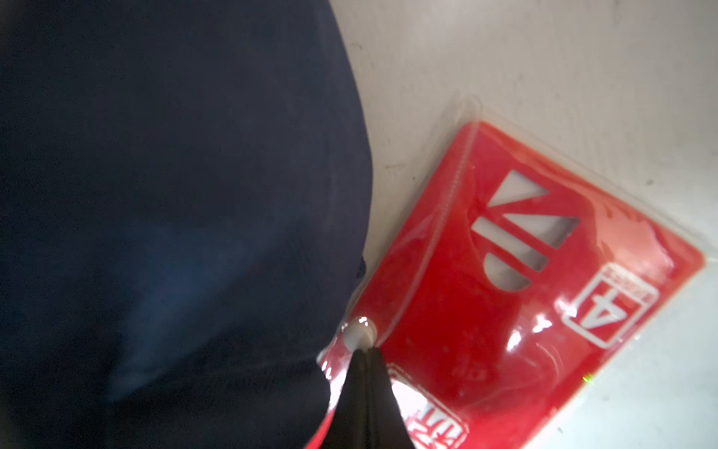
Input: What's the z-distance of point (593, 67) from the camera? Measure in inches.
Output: ~2.8 inches
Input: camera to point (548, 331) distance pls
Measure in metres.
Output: ~0.089 metres
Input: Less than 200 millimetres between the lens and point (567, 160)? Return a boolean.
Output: true
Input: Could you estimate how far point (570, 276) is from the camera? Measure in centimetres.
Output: ~8.2 centimetres
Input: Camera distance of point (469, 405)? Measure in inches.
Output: ~4.0 inches
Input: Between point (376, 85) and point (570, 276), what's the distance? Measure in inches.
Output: ~3.4 inches
